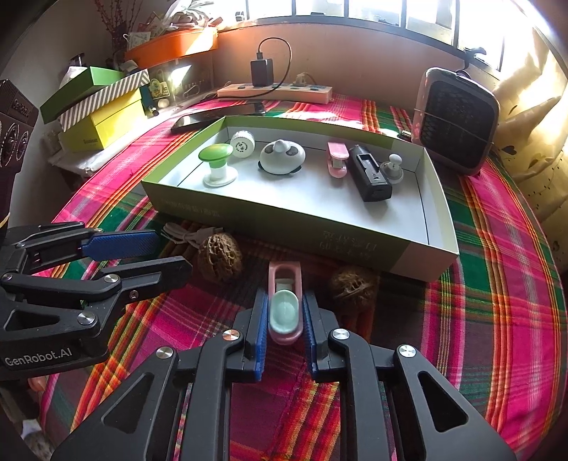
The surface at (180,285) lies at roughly 11.2 centimeters from the camera.
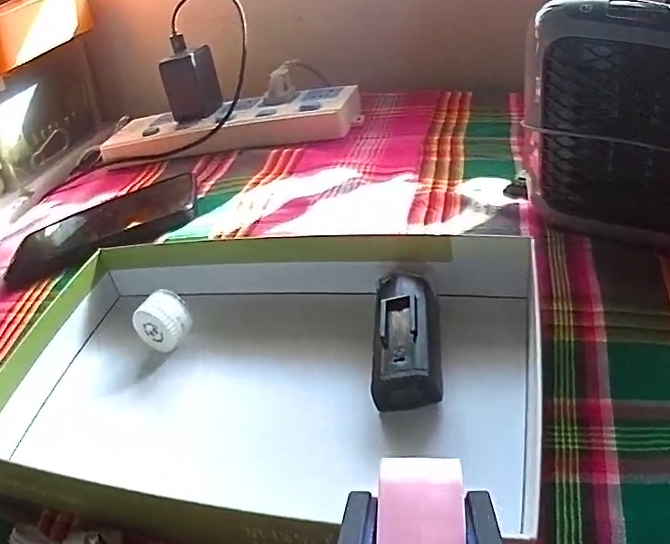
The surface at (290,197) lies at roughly 38.4 centimeters from the camera.
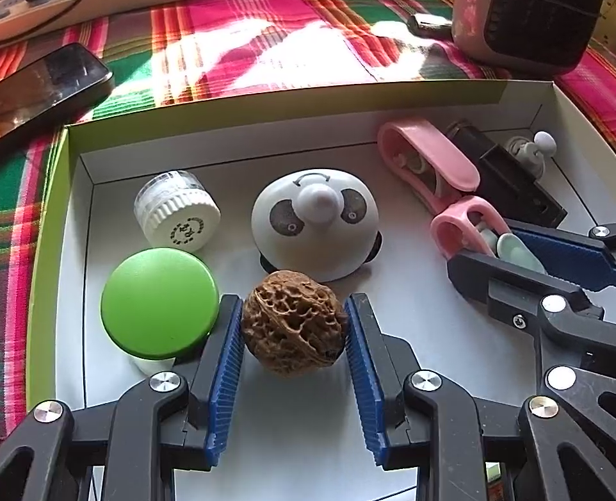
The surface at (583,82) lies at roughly 25.6 centimeters from the camera.
